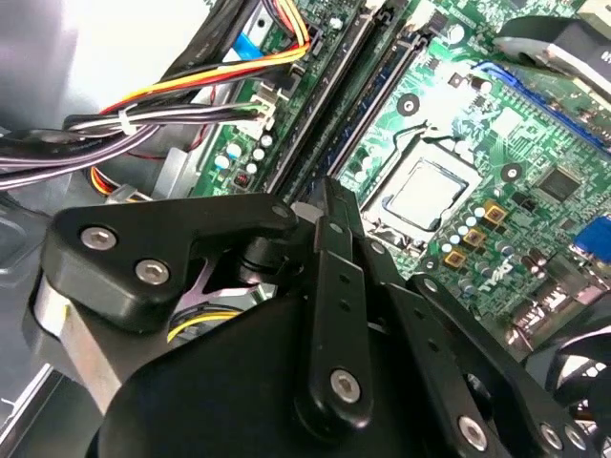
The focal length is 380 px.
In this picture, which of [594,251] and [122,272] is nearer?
[122,272]

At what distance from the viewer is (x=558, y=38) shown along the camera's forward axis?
0.123 meters

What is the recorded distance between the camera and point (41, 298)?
0.076 metres

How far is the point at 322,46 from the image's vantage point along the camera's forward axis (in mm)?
184

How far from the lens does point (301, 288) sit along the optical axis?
0.319 ft

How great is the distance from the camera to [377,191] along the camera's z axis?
0.220 meters

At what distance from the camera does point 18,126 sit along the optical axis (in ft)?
0.733

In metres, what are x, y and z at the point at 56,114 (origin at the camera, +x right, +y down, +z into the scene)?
(-0.145, -0.065, 0.220)

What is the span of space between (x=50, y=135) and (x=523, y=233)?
25.8 cm

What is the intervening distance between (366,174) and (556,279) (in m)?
0.148

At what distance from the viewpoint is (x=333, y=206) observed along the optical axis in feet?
0.480

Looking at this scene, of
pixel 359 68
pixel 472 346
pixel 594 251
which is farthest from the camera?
pixel 594 251

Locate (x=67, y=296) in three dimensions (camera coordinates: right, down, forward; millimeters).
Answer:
(-46, 14, 72)

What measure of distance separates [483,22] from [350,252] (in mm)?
143

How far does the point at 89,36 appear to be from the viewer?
0.653 ft

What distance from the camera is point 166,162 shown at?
0.726ft

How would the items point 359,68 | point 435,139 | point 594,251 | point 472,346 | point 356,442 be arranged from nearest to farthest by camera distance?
1. point 356,442
2. point 472,346
3. point 359,68
4. point 435,139
5. point 594,251

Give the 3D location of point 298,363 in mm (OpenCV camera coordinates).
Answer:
(-1, 26, 71)

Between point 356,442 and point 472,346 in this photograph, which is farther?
point 472,346

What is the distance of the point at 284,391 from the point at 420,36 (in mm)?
164

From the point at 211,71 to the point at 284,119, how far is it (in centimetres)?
6.2

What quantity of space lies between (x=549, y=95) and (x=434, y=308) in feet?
0.397
